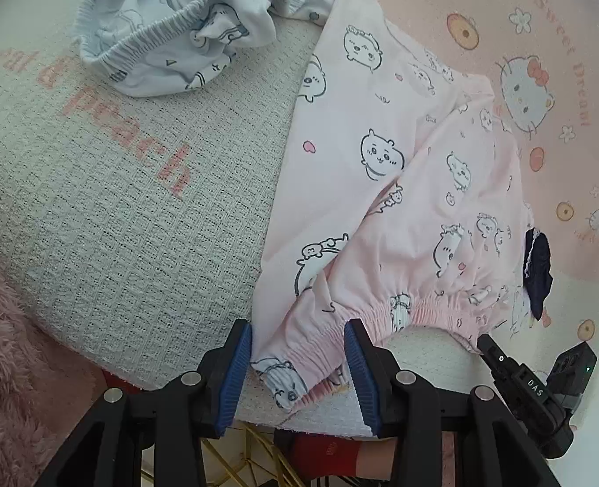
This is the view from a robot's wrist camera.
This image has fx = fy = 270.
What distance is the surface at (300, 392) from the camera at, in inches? Roughly 4.7 inches from the viewpoint.
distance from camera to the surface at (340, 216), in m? Around 0.142 metres.
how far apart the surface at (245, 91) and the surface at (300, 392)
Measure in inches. approx 6.1 inches
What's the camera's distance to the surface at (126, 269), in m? That's 0.093 metres.
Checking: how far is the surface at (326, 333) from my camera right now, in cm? It's 12.9 centimetres away.
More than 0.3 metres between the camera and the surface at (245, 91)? No.
